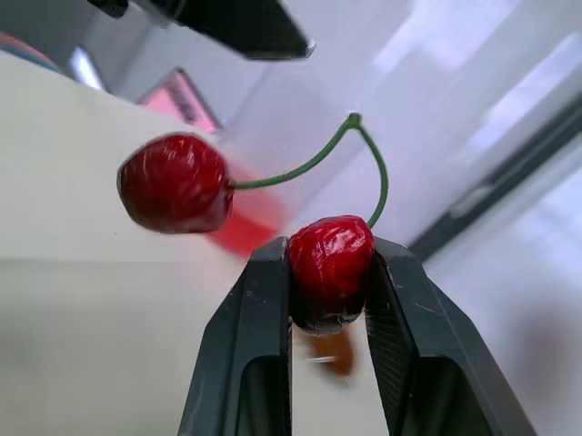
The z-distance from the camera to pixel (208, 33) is 142 millimeters.
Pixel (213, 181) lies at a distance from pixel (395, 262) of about 51 millimeters.
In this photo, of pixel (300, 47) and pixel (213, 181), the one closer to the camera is pixel (213, 181).
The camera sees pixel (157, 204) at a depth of 95 millimeters.
